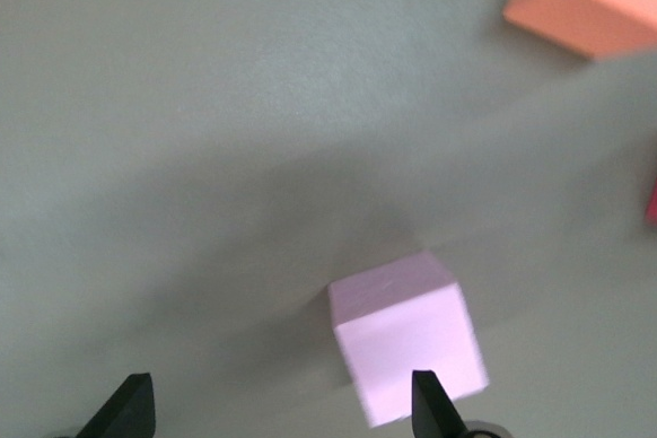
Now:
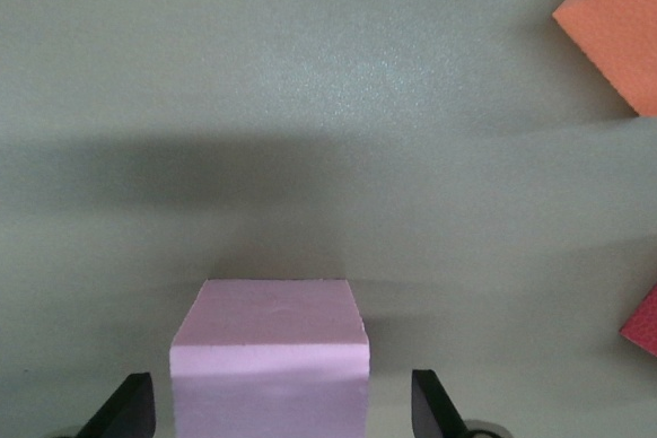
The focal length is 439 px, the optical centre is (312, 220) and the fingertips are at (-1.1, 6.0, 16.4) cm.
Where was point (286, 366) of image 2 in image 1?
[408, 316]
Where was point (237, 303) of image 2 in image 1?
[359, 289]
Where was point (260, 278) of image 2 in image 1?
[366, 268]
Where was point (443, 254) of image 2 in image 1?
[487, 207]
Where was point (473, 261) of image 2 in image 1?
[512, 203]
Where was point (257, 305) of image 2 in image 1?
[374, 286]
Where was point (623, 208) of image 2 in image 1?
[610, 124]
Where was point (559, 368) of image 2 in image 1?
[607, 258]
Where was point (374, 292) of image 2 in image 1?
[448, 250]
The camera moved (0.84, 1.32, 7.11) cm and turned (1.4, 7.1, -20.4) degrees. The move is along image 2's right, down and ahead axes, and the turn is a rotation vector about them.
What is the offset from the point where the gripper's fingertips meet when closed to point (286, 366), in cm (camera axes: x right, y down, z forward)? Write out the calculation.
Match in image 1: (408, 316)
Lens distortion: small
Without the rotation = (408, 316) rotated by (-1.4, -7.1, 20.4) degrees = (313, 343)
Disparity in x = 313 - 286 = 27 px
Pixels from centre = 313 - 312 = 1 px
Depth = (focal length * move right - pixels from centre * move ahead) / disparity = (439 * 0.84 - 1 * 7.11) / 27 = (368.76 - 7.11) / 27 = 361.65 / 27 = 13.4 cm
Right of the camera = (x - centre x) * depth / focal length = (286 - 312) * 13.4 / 439 = -0.8 cm
Down from the camera = (y - centre y) * depth / focal length = (366 - 220) * 13.4 / 439 = 4.5 cm
Offset = (right, down, depth) - fingertips = (-0.8, 4.5, 13.4) - (-1.1, 6.0, 16.4) = (0.3, -1.5, -3.0) cm
Between the fingers? no
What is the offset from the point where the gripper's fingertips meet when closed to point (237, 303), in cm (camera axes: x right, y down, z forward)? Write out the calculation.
Match in image 1: (359, 289)
Lens distortion: small
Without the rotation = (359, 289) rotated by (-1.4, -7.1, 20.4) degrees = (277, 302)
Disparity in x = 277 - 237 = 40 px
Pixels from centre = 277 - 312 = -35 px
Depth = (focal length * move right - pixels from centre * move ahead) / disparity = (439 * 0.84 - (-35) * 7.11) / 40 = (368.76 - (-248.85)) / 40 = 617.61 / 40 = 15.4 cm
Right of the camera = (x - centre x) * depth / focal length = (237 - 312) * 15.4 / 439 = -2.6 cm
Down from the camera = (y - centre y) * depth / focal length = (303 - 220) * 15.4 / 439 = 2.9 cm
Offset = (right, down, depth) - fingertips = (-2.6, 2.9, 15.4) - (-1.1, 6.0, 16.4) = (-1.5, -3.1, -1.0) cm
Between the fingers? no
